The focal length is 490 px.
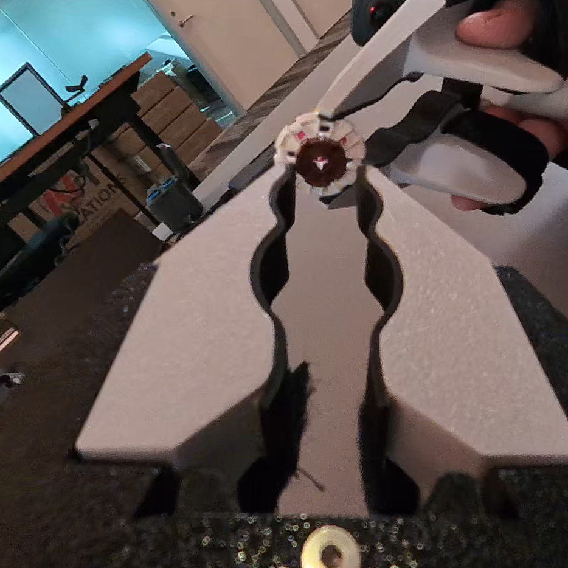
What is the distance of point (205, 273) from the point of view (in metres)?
0.095

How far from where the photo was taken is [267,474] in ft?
0.808

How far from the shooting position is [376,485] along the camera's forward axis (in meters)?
0.207

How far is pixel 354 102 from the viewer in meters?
0.141

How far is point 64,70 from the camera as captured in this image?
3.619 meters

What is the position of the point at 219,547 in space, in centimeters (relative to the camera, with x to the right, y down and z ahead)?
(-0.6, 2.6, 5.5)

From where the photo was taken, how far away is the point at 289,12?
171.90 inches

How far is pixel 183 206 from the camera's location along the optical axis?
580mm

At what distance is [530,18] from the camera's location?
0.506 ft

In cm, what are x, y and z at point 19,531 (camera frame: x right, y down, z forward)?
(-2.9, 2.7, 6.3)

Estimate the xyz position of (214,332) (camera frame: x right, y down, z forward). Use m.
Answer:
(-0.011, 0.007, 0.083)

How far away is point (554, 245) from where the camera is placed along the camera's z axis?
224 mm
